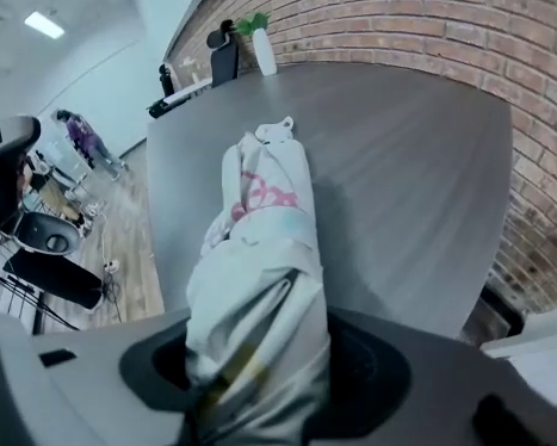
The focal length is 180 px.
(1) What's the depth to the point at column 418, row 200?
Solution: about 14.5 centimeters
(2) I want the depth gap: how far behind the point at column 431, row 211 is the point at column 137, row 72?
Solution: about 230.9 centimeters
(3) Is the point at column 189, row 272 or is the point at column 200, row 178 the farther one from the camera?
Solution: the point at column 200, row 178
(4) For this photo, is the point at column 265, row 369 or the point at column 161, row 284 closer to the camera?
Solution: the point at column 265, row 369
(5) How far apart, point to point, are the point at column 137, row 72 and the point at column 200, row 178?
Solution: about 475.1 centimeters
